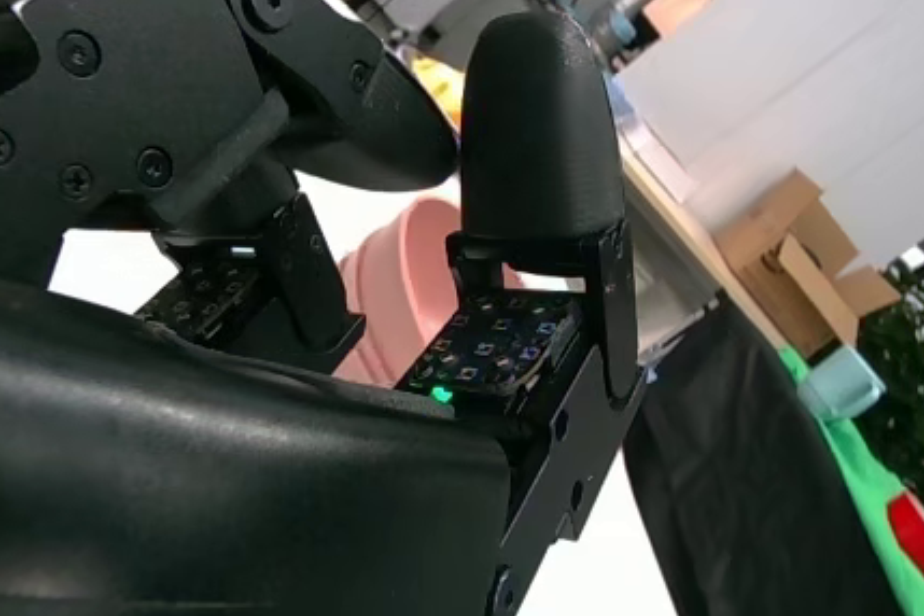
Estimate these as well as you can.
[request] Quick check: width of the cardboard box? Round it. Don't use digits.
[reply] forty centimetres
